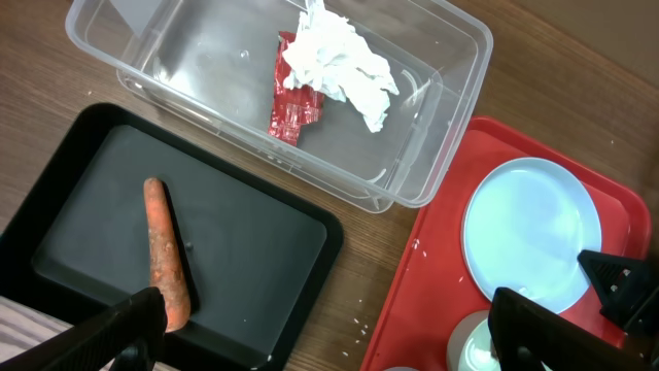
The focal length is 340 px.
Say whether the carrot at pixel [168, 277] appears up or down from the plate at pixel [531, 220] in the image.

down

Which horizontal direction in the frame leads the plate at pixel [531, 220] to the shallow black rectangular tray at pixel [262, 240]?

left

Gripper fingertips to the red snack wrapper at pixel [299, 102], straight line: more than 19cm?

Yes

